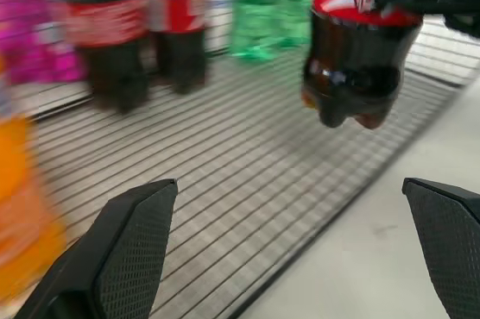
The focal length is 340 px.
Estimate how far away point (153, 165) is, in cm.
26.6
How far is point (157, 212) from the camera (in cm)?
8.8
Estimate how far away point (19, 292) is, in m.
0.179
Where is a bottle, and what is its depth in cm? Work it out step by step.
Location: (360, 46)
Endpoints: (311, 30), (412, 43)
Size in pixels = √((412 − 311)² + (43 − 30)²) = 102 px
Real size ≈ 5.4 cm
Distance = focal length × real size ÷ size in pixels = 340 × 5.4 ÷ 102 = 18.0 cm
